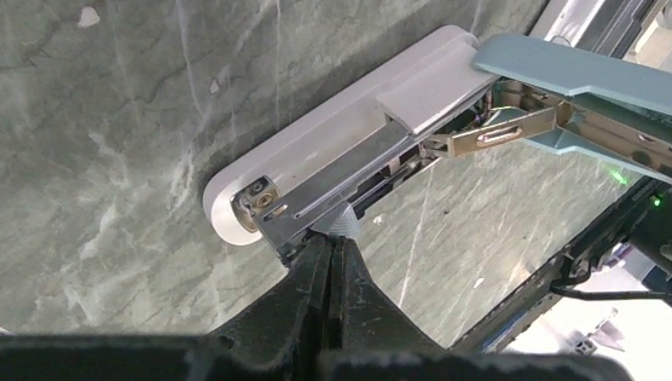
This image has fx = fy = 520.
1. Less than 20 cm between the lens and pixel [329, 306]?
yes
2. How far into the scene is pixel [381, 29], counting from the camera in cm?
~15.9 cm
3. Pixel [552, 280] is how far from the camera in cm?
~46.5 cm
